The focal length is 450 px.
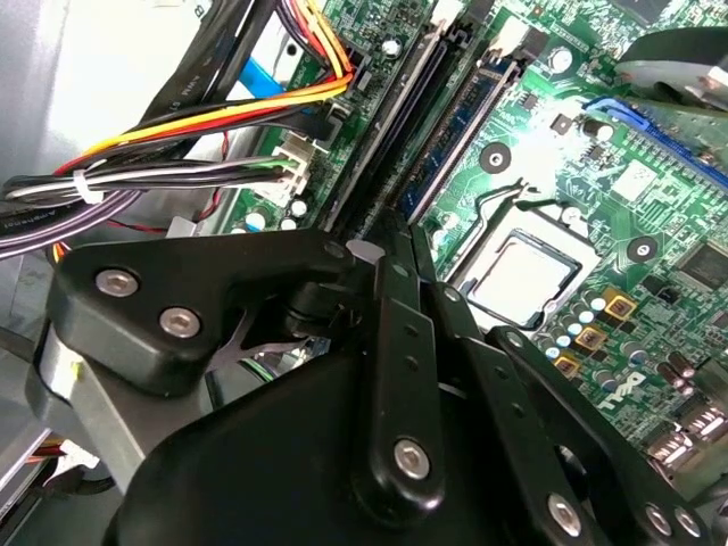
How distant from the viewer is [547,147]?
170 mm

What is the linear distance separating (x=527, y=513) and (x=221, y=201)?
6.54 inches

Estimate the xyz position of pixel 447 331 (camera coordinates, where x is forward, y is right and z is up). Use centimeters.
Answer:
(11.4, 2.1, -1.6)

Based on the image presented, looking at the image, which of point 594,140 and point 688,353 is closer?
point 594,140

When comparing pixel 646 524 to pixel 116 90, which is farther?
pixel 116 90

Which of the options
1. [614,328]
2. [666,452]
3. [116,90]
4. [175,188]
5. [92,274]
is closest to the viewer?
[92,274]

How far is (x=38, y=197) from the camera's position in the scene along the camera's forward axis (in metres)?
0.123

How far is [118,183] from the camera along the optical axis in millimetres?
124

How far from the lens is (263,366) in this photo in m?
0.223

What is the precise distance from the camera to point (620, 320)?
0.202 meters

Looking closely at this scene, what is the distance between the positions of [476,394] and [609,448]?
0.032 meters

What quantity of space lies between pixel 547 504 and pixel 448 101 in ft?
0.430

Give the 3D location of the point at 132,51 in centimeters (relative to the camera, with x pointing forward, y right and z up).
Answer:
(17.5, -9.0, 8.5)

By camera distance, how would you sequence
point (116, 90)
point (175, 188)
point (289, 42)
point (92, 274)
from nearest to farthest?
point (92, 274) < point (175, 188) < point (289, 42) < point (116, 90)

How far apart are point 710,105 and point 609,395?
0.509ft

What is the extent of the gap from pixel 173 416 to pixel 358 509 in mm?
32

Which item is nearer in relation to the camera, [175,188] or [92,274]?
[92,274]

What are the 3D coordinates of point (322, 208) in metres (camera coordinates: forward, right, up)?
(0.176, -0.016, 0.023)

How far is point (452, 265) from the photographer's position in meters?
0.191

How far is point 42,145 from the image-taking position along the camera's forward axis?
0.633 feet

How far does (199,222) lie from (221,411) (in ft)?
0.472

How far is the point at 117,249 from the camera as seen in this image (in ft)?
0.267

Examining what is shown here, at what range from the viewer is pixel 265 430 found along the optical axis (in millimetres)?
66
